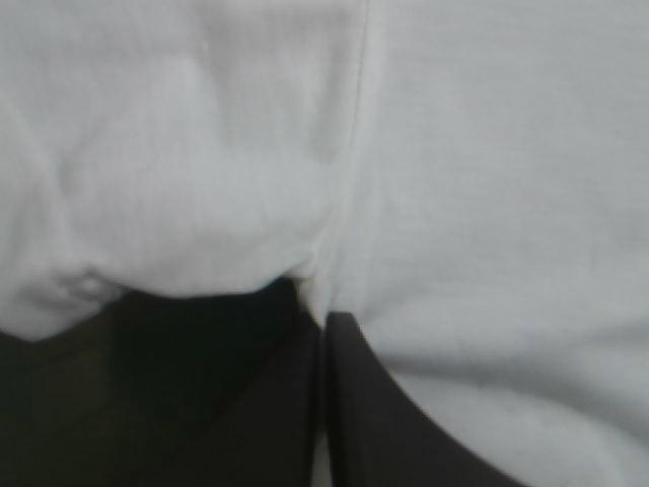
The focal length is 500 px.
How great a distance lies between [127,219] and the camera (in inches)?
4.93

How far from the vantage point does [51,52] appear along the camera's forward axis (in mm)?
129

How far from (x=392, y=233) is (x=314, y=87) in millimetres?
44

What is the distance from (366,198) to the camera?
13.3 centimetres

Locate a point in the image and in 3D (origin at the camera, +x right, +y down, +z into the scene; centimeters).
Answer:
(326, 323), at (0.1, 2.3, 11.0)

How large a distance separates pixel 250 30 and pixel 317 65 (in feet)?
0.063

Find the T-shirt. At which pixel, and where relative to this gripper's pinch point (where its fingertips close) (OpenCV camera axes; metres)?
[488,184], offset (0.044, -0.041, 0.016)

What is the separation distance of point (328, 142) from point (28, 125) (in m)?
0.077

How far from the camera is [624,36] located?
135 millimetres

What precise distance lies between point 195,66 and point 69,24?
0.033 meters

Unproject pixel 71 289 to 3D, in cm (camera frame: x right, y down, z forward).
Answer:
(-6.2, 1.8, 12.7)

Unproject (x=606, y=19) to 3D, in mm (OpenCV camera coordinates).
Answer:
(76, -53, 135)

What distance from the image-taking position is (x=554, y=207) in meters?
0.138

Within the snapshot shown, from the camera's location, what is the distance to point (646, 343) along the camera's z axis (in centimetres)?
13.8

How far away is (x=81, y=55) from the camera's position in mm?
130

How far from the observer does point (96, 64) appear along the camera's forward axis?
13.0 cm

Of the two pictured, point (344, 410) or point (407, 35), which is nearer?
point (344, 410)

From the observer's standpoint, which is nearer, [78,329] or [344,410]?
[344,410]
